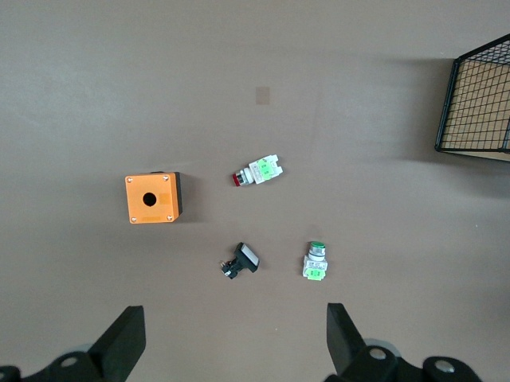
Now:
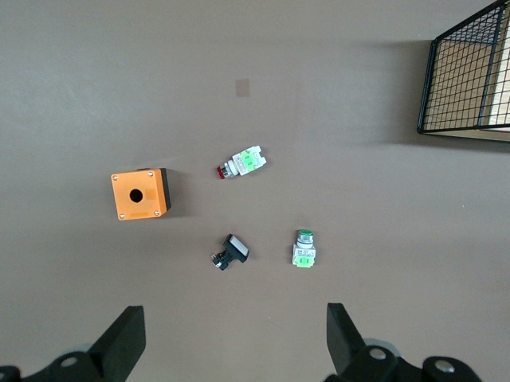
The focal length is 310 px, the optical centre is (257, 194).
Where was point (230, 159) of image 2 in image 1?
[247, 167]
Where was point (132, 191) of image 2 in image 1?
[146, 194]
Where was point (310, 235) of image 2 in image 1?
[322, 248]
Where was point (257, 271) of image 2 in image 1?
[266, 281]
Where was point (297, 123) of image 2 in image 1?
[315, 134]
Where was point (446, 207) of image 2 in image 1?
[459, 226]
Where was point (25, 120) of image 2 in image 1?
[38, 116]
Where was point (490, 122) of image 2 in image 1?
out of view
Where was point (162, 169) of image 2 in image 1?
[177, 173]
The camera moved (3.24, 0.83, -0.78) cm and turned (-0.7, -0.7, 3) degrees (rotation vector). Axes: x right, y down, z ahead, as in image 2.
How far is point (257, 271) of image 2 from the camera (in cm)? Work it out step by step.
Same point in image 1: (266, 281)
Lens distortion: small
With the camera's turn undone = (266, 281) rotated by (0.7, 0.7, -3) degrees = (274, 276)
Disparity in x = 274 − 257 = 17 px
Pixels from centre = 274 − 257 = 17 px
Depth = (focal length × move right − pixels from centre × move ahead) / disparity = (310 × 3.24 − 17 × (-0.78)) / 17 = (1004.4 − (-13.26)) / 17 = 1017.66 / 17 = 59.9 cm
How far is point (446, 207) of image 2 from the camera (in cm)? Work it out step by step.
Same point in image 1: (459, 226)
Lens distortion: small
With the camera's turn undone = (459, 226) rotated by (0.7, 0.7, -3) degrees = (466, 212)
Disparity in x = 466 − 446 = 20 px
Pixels from centre = 466 − 257 = 209 px
Depth = (focal length × move right − pixels from centre × move ahead) / disparity = (310 × 3.24 − 209 × (-0.78)) / 20 = (1004.4 − (-163.02)) / 20 = 1167.42 / 20 = 58.4 cm
